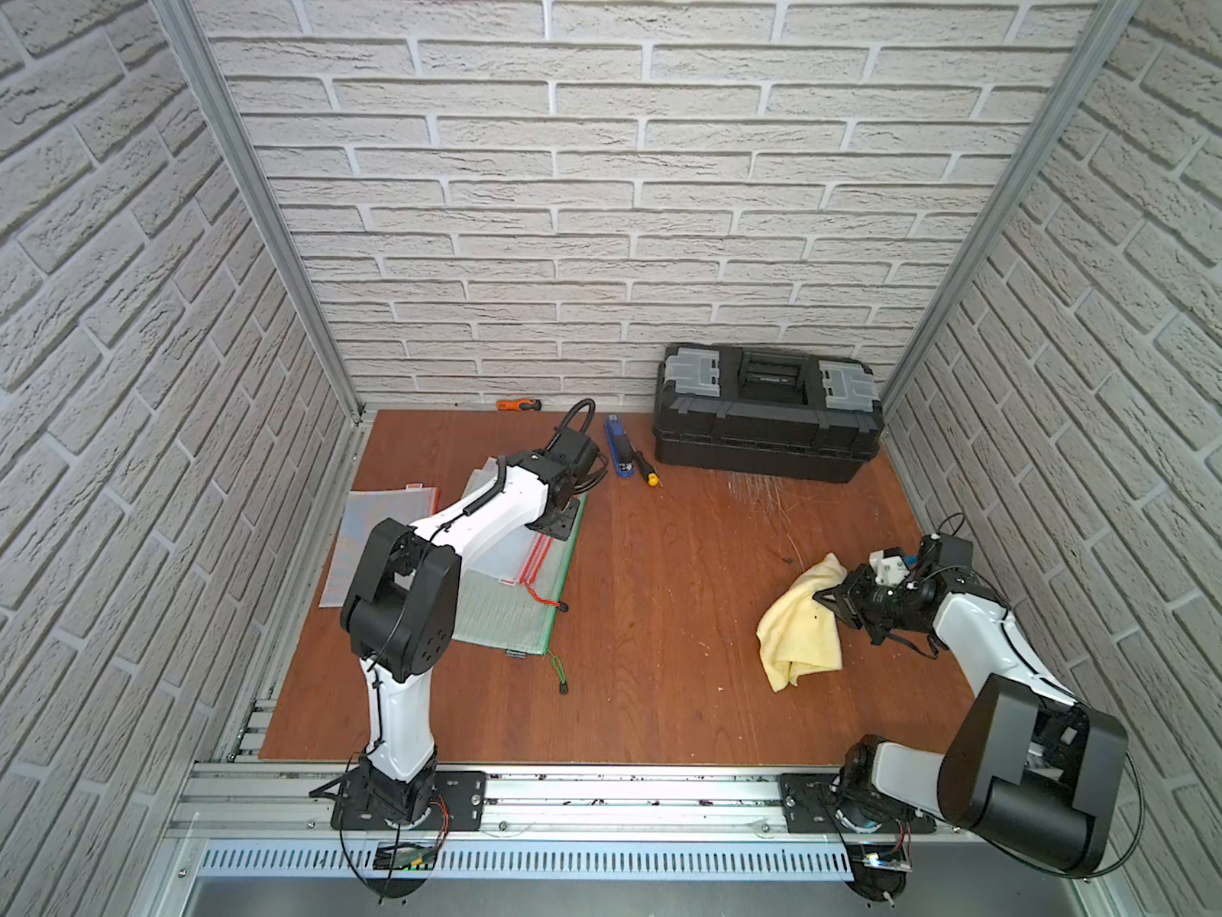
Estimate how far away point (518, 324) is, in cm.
110.5
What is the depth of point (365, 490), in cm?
108.7
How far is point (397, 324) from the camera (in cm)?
110.6
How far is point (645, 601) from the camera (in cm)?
95.3
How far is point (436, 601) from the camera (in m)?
0.498
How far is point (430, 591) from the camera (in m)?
0.501
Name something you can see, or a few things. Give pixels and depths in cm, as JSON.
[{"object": "yellow wiping cloth", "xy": [798, 637], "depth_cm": 85.6}, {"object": "white red zip document bag", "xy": [516, 556], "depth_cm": 99.4}, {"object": "red zip mesh document bag", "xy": [362, 507], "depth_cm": 108.5}, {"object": "green zip mesh document bag", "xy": [511, 592], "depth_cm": 95.5}, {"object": "yellow black screwdriver", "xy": [651, 477], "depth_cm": 108.5}, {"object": "black plastic toolbox", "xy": [722, 409], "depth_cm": 100.0}]
